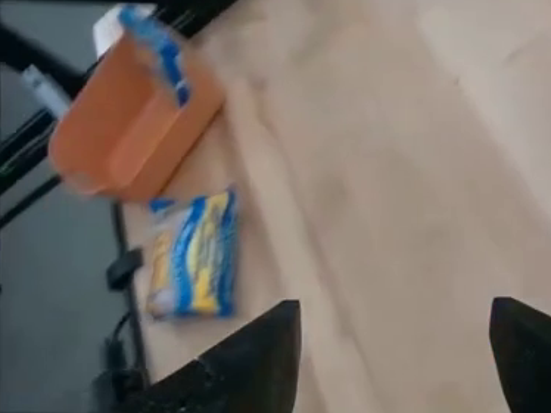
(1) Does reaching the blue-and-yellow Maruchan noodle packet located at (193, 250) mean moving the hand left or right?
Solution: left
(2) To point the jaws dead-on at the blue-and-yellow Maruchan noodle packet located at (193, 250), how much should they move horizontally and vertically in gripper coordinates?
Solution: 0.168 m left and 0.128 m down.
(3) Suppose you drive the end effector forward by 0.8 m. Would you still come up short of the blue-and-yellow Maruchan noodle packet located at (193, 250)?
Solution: No.
